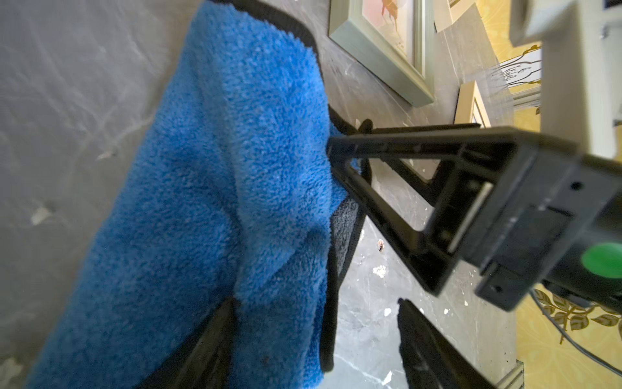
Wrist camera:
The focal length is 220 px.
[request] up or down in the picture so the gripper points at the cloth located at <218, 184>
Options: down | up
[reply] up
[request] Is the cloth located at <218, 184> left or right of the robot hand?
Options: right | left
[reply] left
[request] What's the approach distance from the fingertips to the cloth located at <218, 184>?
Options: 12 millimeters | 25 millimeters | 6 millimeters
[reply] 25 millimeters
